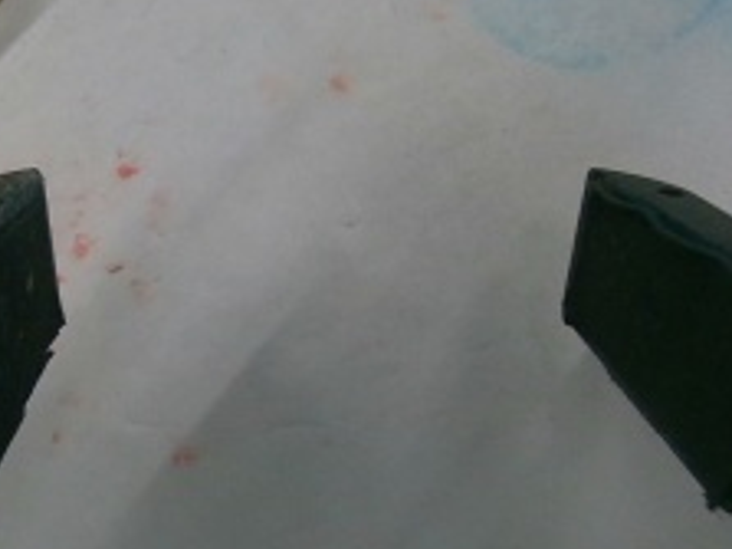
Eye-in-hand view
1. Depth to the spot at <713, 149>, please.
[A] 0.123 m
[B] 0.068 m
A
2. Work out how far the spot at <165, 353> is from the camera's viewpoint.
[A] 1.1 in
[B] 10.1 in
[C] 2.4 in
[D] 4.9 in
D
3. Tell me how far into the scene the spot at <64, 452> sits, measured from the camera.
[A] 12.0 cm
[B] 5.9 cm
A
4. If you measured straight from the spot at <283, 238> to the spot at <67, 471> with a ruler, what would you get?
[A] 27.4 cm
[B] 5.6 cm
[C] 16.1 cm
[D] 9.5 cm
B
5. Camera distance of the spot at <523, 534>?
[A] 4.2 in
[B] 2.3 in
A
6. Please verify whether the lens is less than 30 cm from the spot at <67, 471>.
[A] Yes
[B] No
A
